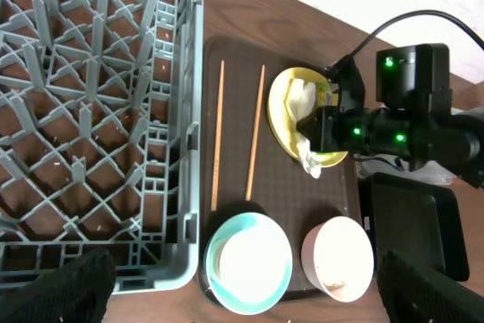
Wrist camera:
| the yellow plate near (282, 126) left or right of hand | right |
| remaining stroke from the fingertips to the yellow plate | 39 centimetres |
